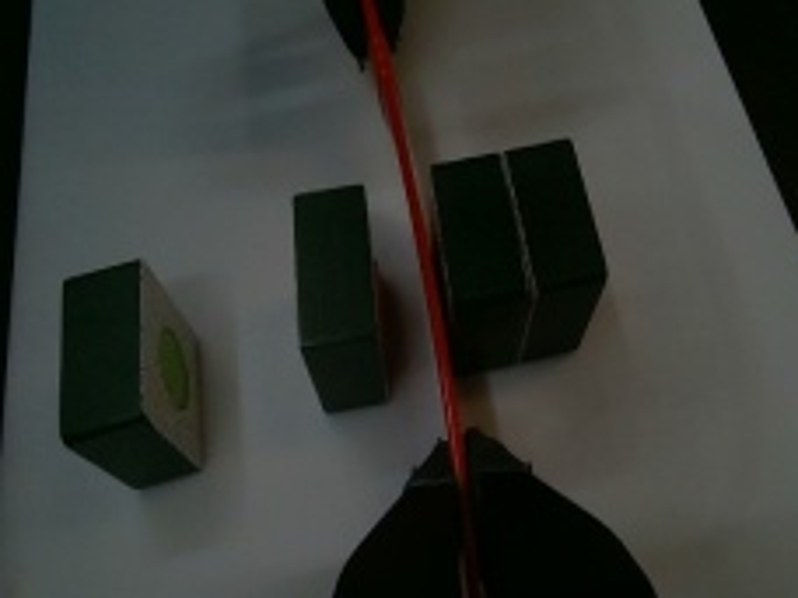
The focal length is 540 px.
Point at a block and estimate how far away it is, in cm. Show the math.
Location: (127, 386)
Endpoints: (61, 375), (197, 375)
Size in pixels = 197 - 61 = 136 px
True size ≈ 3.8 cm
Distance = focal length * true size / size in pixels = 540 * 3.8 / 136 = 15.1 cm
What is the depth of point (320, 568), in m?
0.162
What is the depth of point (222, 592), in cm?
16.0
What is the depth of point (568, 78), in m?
0.209
